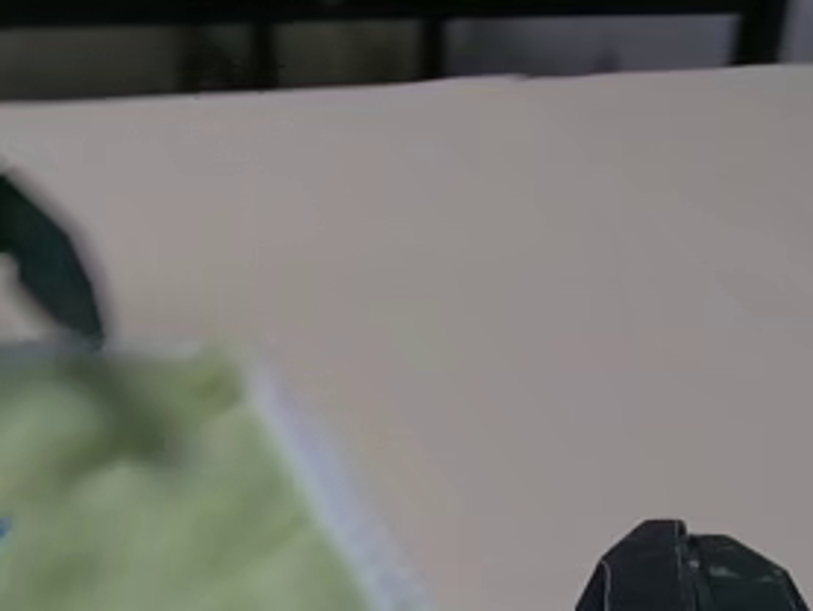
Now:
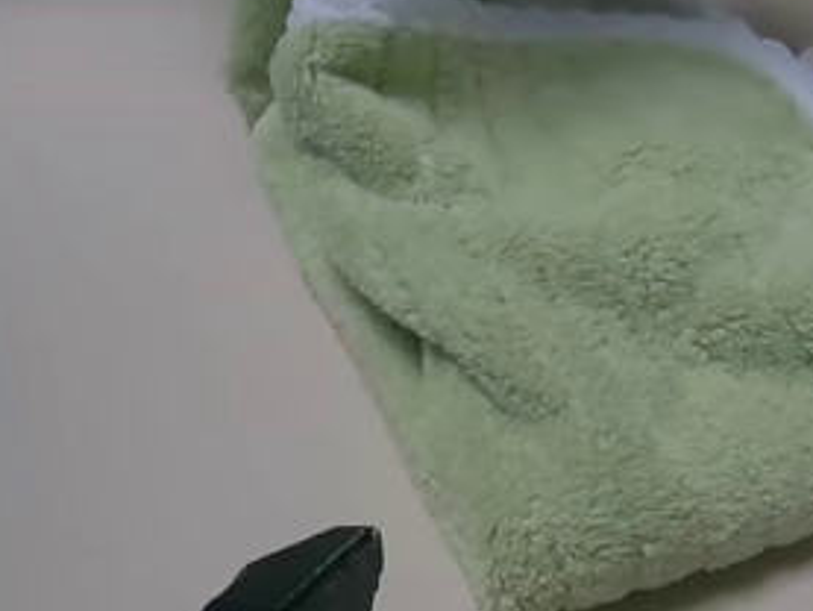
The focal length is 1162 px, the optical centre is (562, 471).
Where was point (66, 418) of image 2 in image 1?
out of view
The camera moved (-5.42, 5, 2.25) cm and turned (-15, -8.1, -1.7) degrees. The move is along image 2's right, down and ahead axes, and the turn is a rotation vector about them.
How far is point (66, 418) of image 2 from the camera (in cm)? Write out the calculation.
Match in image 1: out of view, so can't triangulate
Depth ≈ 22.7 cm
